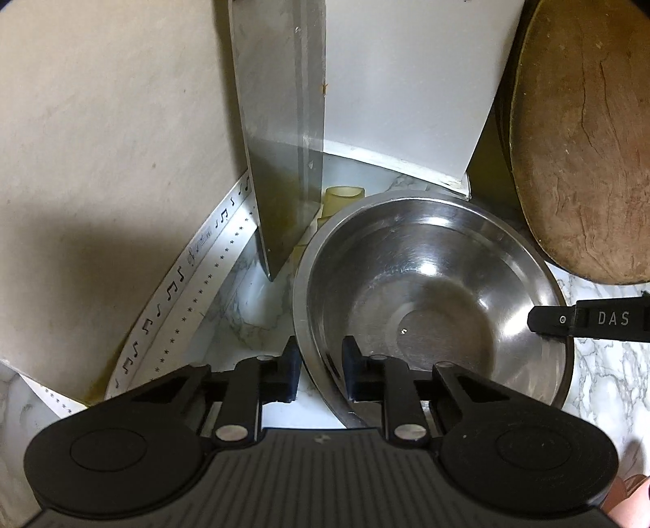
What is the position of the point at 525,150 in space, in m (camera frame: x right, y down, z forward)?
(0.150, -0.088, 0.174)

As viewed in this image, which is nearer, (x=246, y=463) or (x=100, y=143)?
(x=246, y=463)

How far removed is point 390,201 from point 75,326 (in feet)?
0.613

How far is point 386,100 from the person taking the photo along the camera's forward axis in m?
0.192

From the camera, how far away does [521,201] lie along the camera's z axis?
0.697 feet

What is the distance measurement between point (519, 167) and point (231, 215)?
21.1cm

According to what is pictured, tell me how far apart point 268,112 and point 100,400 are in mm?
160

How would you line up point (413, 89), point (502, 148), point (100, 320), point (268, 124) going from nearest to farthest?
point (100, 320), point (268, 124), point (413, 89), point (502, 148)

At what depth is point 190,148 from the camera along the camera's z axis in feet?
0.391

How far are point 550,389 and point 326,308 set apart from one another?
151 millimetres

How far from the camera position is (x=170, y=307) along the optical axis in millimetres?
139

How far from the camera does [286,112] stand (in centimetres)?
15.5

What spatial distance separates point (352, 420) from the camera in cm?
12.2

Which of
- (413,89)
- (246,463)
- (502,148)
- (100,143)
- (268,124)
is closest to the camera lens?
(246,463)

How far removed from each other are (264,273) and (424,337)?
0.123 metres

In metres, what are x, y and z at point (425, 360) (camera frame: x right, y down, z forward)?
(0.069, 0.059, 0.187)

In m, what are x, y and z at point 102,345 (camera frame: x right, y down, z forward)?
(-0.089, 0.030, 0.098)

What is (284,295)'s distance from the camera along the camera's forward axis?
0.218m

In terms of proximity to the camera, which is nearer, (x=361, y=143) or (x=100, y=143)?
(x=100, y=143)

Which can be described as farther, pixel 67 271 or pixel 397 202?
pixel 397 202

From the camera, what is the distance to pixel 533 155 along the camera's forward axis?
6.84 inches

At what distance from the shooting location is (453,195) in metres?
0.225

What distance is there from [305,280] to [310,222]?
0.287 ft
